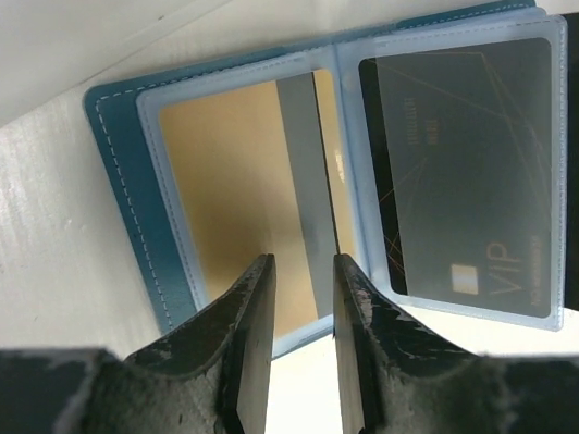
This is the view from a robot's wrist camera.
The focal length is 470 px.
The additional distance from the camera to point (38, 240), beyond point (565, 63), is 2 centimeters.
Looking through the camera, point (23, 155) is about 12 centimeters away.
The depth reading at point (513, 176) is 13 centimeters.
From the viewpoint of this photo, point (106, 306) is 14 centimeters away.
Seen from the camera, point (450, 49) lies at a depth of 13 centimeters.
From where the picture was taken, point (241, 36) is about 14 centimeters away.
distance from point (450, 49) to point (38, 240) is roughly 12 centimeters
